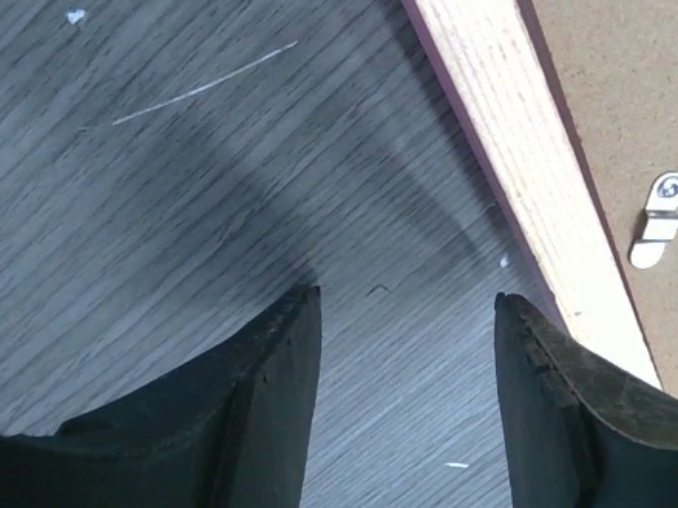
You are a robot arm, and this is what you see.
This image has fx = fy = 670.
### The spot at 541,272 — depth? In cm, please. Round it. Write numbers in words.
fourteen centimetres

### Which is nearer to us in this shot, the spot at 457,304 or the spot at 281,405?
the spot at 281,405

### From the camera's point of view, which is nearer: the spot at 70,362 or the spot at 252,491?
the spot at 252,491

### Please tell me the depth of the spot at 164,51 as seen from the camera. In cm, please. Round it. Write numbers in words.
twelve centimetres

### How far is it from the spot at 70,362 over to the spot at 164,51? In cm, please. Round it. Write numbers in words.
seven centimetres

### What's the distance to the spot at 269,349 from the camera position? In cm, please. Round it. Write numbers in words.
eleven centimetres

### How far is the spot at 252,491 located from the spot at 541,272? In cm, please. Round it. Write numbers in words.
eight centimetres

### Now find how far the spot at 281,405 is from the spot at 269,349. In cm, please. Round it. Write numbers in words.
one centimetre

